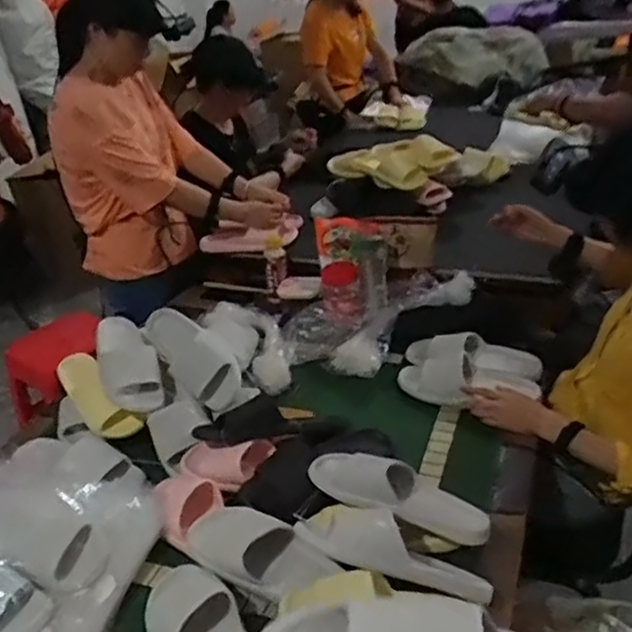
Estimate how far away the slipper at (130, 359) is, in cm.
132.7
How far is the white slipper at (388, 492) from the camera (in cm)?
101.2
